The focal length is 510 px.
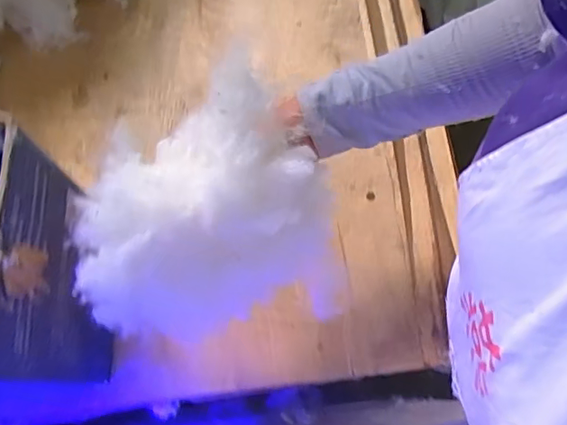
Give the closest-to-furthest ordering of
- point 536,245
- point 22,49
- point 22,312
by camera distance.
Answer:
point 536,245, point 22,312, point 22,49

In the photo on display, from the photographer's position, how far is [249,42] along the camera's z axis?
62.5 cm

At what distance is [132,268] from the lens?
1.088ft

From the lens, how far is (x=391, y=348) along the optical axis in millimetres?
497

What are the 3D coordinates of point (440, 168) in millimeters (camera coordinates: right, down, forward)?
(173, -48, 555)

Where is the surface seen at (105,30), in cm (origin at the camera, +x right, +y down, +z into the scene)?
(-21.5, -22.2, 64.3)

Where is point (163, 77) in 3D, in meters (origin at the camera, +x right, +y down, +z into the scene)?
(-0.142, -0.161, 0.625)

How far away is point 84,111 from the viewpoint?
1.971ft

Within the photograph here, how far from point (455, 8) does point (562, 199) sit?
129.9cm

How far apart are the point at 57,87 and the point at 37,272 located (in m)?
0.302

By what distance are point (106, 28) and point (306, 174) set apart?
17.40 inches

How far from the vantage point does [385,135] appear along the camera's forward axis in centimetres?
39.3

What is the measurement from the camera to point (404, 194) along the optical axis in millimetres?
554

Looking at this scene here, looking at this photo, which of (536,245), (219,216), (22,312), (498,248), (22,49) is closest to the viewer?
(536,245)

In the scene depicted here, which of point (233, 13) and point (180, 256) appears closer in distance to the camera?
point (180, 256)

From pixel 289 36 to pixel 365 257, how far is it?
0.293 meters

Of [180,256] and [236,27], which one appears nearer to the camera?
[180,256]

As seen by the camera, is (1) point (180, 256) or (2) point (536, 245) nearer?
(2) point (536, 245)

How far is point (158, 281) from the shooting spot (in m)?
0.345

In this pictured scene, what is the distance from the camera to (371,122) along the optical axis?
0.382 m

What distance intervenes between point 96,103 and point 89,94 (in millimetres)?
15

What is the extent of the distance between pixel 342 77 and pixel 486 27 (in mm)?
106

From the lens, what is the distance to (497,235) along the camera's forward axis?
0.754ft
